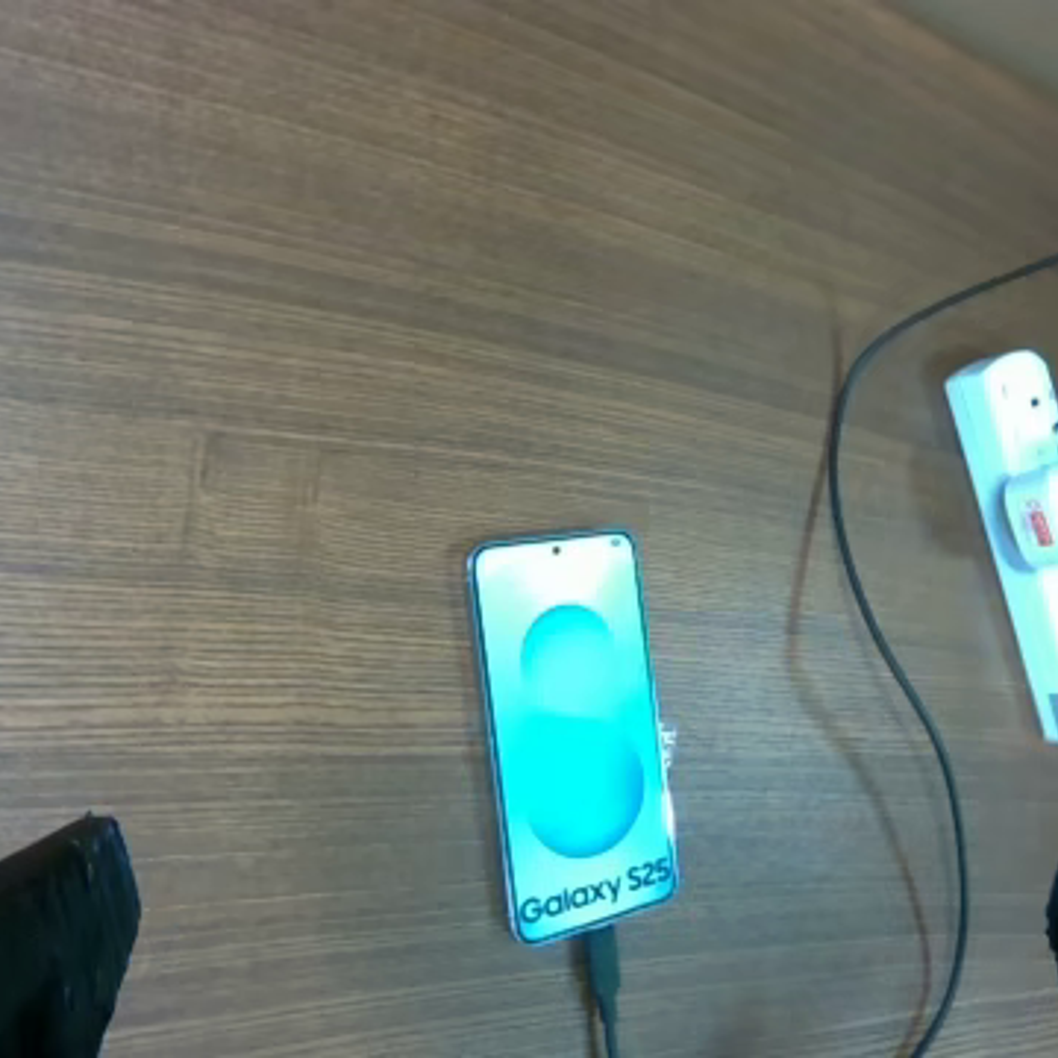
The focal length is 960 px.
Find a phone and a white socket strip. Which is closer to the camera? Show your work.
Phone: pixel (559, 627), depth ≈ 36.1 cm
White socket strip: pixel (1003, 401), depth ≈ 48.2 cm
Compare the depths: 36.1 < 48.2
Answer: phone
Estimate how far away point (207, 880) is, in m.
0.299
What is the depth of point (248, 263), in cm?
32.4
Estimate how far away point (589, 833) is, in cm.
35.9
